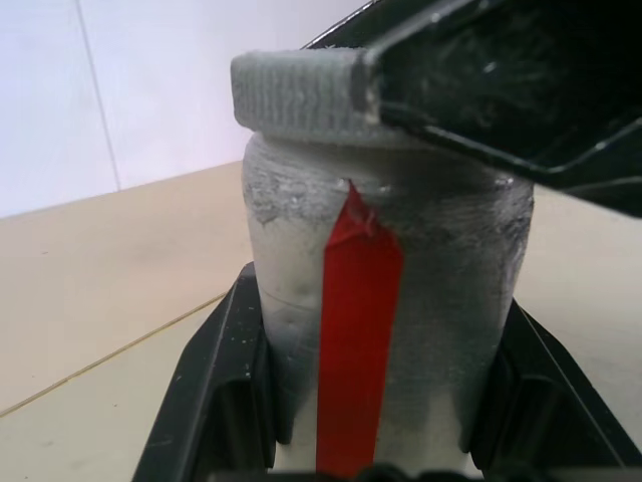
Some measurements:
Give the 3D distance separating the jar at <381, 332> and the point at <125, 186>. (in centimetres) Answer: 61 cm.
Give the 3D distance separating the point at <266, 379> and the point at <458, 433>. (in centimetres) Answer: 3 cm.
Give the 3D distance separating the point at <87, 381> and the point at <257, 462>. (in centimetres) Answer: 19 cm.
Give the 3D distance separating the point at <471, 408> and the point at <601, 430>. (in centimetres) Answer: 2 cm.
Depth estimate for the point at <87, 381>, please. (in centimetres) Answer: 21 cm.
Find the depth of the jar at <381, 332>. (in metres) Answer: 0.05 m.
